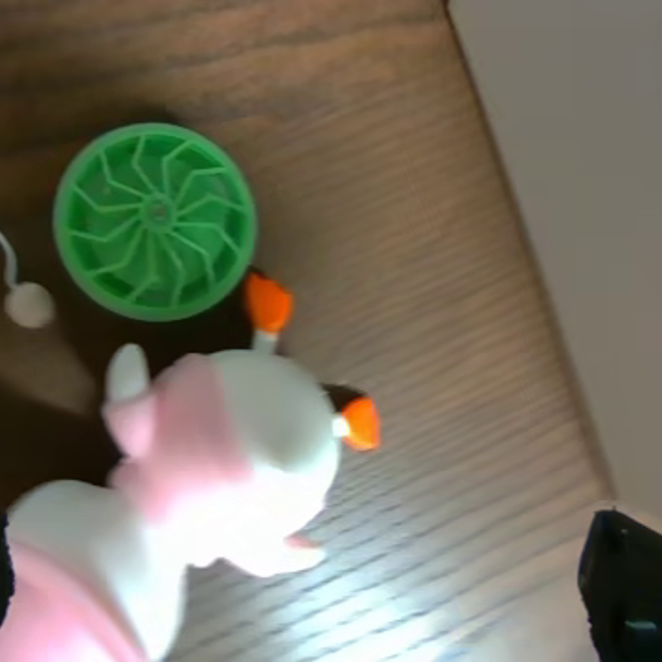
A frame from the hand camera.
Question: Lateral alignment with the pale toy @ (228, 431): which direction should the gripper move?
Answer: left

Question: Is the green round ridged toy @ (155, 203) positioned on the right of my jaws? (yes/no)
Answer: No

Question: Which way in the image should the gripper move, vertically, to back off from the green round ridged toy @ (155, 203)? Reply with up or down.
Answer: down

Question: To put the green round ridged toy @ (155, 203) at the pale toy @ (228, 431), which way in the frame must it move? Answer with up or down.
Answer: down

